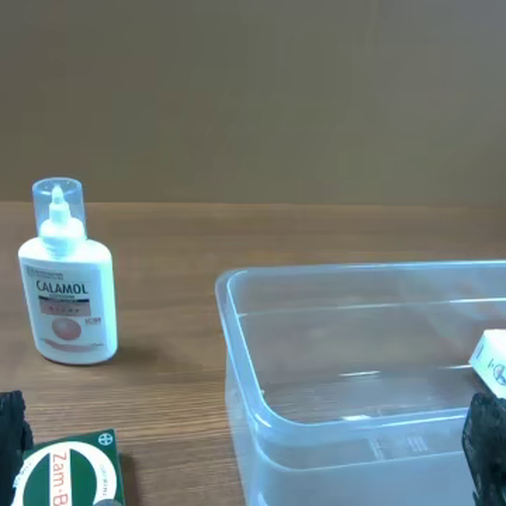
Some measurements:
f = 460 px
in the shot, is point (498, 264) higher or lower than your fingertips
higher
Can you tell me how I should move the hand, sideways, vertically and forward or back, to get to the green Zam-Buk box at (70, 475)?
3.6 inches left, 5.3 inches down and 3.5 inches forward
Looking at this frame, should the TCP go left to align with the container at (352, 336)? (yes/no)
no
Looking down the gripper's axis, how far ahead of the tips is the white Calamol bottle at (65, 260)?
roughly 7.5 inches
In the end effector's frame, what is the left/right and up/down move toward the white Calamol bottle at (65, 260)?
4.6 inches left and 2.4 inches down
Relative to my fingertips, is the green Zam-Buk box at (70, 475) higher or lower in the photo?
lower
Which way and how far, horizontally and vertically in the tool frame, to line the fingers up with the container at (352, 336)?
3.1 inches right and 5.2 inches down
